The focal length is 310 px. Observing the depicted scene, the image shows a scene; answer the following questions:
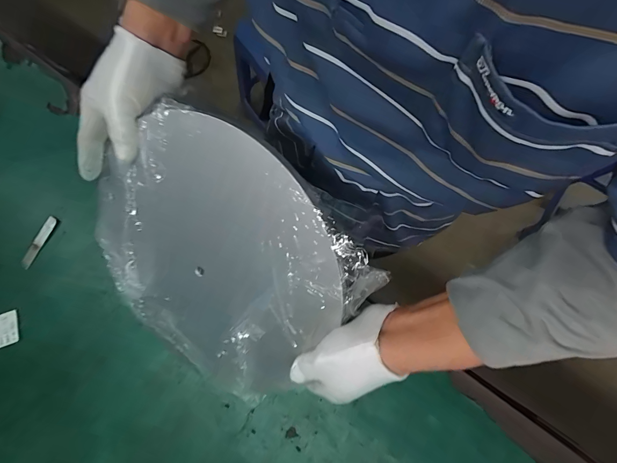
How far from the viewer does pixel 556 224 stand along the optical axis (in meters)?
0.24

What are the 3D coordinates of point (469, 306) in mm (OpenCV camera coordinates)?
(123, 58, 240)

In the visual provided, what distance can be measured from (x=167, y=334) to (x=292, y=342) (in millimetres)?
204

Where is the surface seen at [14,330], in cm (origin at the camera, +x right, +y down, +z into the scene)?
(-47.1, 15.9, 50.1)

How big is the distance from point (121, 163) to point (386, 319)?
31.8 cm

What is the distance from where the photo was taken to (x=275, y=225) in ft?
0.96

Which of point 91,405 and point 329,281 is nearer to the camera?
point 329,281

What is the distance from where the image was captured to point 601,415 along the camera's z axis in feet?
4.82

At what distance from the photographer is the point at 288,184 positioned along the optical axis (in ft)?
0.89

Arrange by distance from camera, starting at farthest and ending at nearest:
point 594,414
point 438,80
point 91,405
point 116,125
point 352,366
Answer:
point 594,414 > point 91,405 > point 116,125 > point 352,366 > point 438,80

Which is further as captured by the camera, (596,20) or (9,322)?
(9,322)

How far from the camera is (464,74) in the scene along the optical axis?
18.1 cm

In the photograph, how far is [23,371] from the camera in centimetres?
48.0

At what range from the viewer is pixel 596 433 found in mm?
1420

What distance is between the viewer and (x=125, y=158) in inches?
13.13

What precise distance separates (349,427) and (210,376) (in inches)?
9.42

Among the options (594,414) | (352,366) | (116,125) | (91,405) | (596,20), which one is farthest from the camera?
(594,414)

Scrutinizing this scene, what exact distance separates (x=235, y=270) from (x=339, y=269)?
12.2 cm

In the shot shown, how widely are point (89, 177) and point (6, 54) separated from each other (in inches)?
22.81

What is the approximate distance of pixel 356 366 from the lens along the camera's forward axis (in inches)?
10.29

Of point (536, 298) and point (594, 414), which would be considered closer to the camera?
point (536, 298)

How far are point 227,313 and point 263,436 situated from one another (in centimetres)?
25.7

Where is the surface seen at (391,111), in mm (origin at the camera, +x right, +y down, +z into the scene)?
(70, -101, 265)
